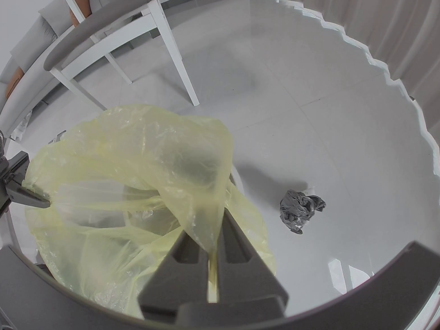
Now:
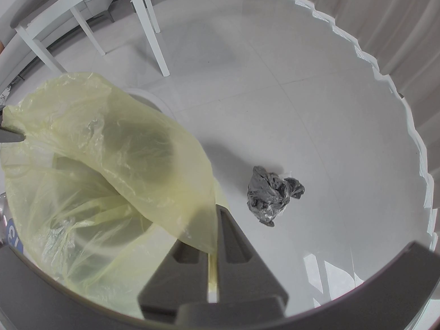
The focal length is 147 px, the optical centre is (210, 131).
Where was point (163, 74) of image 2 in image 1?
[193, 104]
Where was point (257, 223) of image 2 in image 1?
[288, 232]
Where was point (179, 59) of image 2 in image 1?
[206, 88]
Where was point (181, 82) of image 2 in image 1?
[211, 110]
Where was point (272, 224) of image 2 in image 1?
[301, 232]
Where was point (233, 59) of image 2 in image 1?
[254, 84]
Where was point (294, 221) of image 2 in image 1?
[318, 228]
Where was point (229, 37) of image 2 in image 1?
[248, 62]
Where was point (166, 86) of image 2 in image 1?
[198, 115]
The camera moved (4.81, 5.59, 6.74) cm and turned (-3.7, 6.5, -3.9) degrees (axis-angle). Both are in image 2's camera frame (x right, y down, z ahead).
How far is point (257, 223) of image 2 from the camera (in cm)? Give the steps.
In image 1: (288, 232)
Lens distortion: too large to triangulate
Depth ≈ 31.9 cm
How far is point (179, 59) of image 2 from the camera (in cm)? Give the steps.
In image 1: (206, 88)
Lens distortion: too large to triangulate
Depth ≈ 56.4 cm
